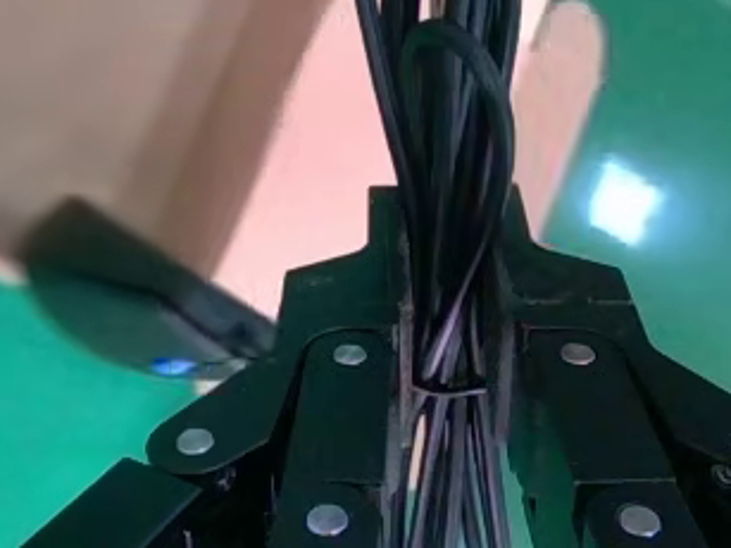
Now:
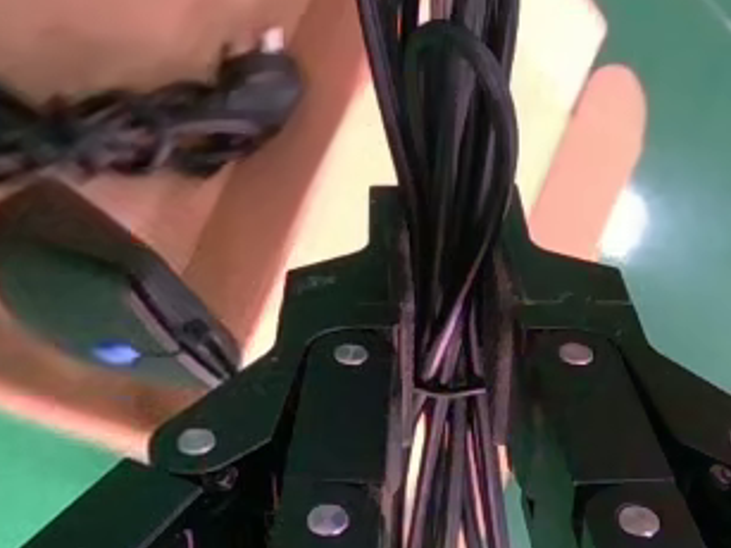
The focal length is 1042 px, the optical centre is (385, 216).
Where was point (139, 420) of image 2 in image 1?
hidden
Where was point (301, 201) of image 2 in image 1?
[277, 110]
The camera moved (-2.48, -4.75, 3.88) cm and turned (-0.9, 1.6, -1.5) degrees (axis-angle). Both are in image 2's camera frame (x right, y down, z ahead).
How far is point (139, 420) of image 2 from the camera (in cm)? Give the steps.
In image 1: hidden, so can't triangulate
Depth by eye ≈ 38.7 cm
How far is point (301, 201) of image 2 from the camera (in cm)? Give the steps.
In image 1: (277, 110)
Lens distortion: small
Without the rotation = (277, 110) rotated by (0.9, -1.6, 1.5) degrees = (250, 90)
Parallax in y = 90 - 201 = -111 px
Pixels from centre = 90 - 216 = -126 px
Depth = (focal length * move down - pixels from centre * move ahead) / parallax = (1042 * (-4.75) - (-126) * 3.88) / (-111) = (-4949.5 - (-488.88)) / (-111) = -4460.62 / (-111) = 40.2 cm
